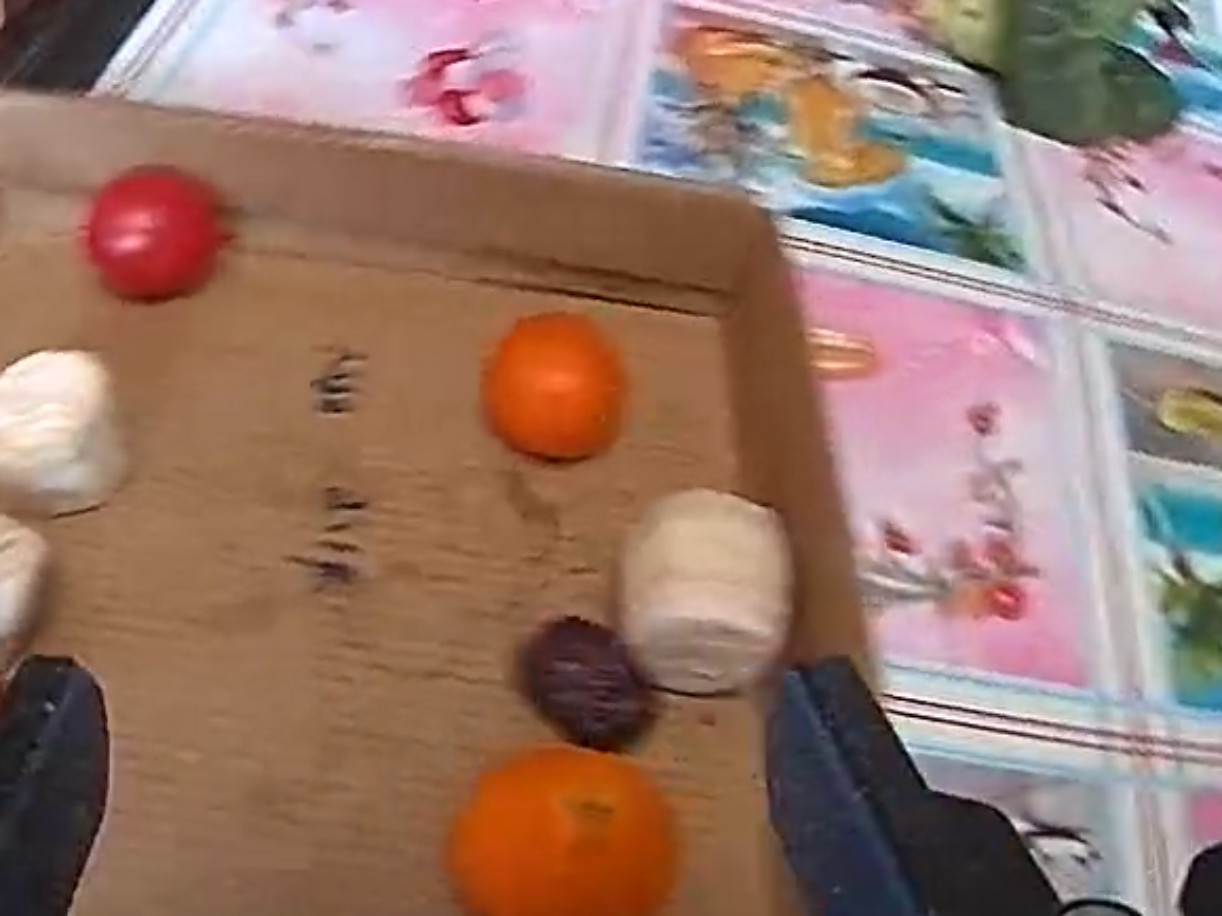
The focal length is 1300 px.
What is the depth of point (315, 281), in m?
0.325
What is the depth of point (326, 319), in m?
0.314
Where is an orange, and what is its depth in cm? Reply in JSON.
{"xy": [568, 845], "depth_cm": 18.9}
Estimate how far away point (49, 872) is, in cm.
9.9
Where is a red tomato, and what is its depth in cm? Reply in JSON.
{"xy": [157, 224], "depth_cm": 30.3}
